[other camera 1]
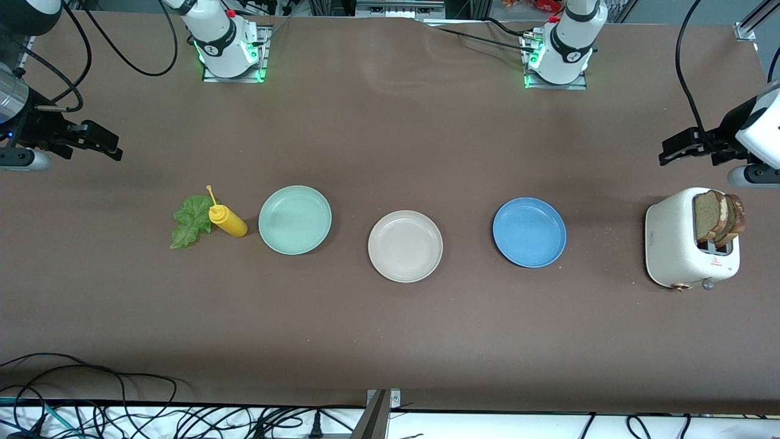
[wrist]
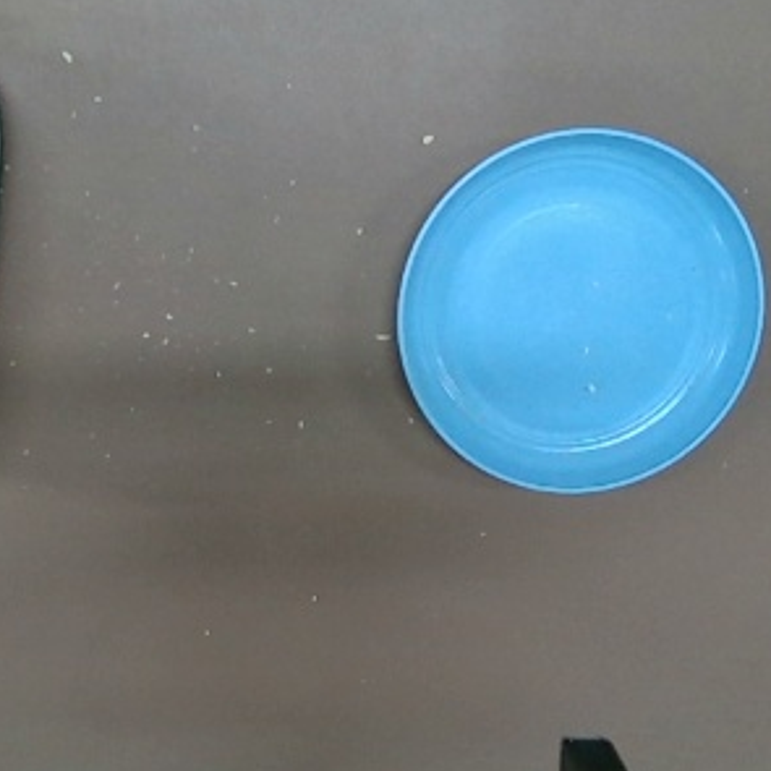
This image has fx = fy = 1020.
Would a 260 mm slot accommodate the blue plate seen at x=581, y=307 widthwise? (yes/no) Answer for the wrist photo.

Yes

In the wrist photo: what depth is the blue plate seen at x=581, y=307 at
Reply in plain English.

The distance from the camera to the blue plate seen at x=581, y=307 is 563 mm.

